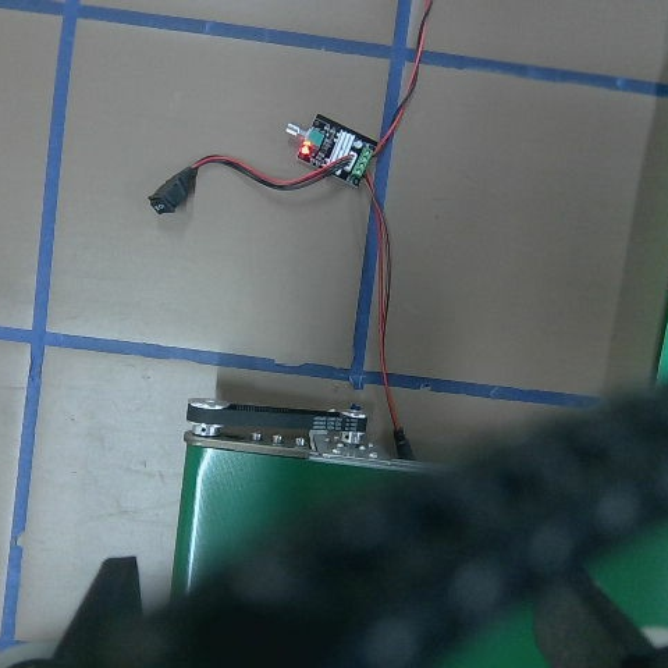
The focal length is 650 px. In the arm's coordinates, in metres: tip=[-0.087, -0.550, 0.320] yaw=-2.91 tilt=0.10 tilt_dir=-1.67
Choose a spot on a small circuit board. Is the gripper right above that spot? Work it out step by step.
Small circuit board: pixel (330, 139)
Going straight down, the gripper lands at: (330, 567)
Offset right in the picture: about 0.035 m
Offset up in the picture: about 0.192 m
Picture right, in the arm's axes = (cos(yaw), sin(yaw)) = (cos(-2.91), sin(-2.91)) = (-0.973, -0.230)
Picture up, in the arm's axes = (-sin(yaw), cos(yaw)) = (0.230, -0.973)
Move = offset right * picture right + offset up * picture up = 0.035 * (-0.973, -0.230) + 0.192 * (0.230, -0.973) = (0.010, -0.195) m
Goal = tip + move = (-0.087, -0.550) + (0.010, -0.195) = (-0.077, -0.745) m
Length of the move = sqrt(0.010^2 + (-0.195)^2) = 0.195 m
Lined up (within 0.02 m)? 0.195 >= 0.02, so no
